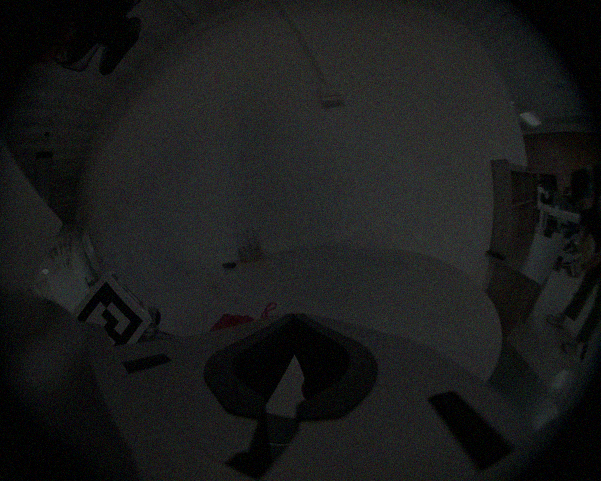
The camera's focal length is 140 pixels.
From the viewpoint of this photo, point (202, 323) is 28.1 centimetres away.
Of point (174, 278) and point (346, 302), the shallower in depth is point (346, 302).
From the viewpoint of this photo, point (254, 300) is 33.8 centimetres away.
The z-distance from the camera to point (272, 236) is 58.1 centimetres.
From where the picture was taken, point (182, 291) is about 46.3 centimetres away.
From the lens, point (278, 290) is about 35.6 centimetres away.
